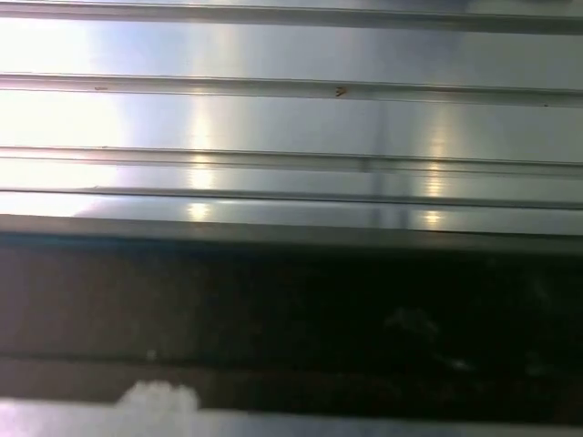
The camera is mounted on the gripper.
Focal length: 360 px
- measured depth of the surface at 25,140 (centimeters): 19.9
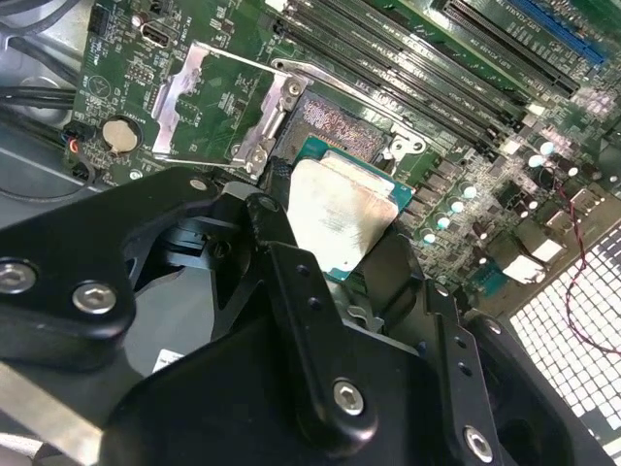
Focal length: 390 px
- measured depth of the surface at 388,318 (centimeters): 12.5
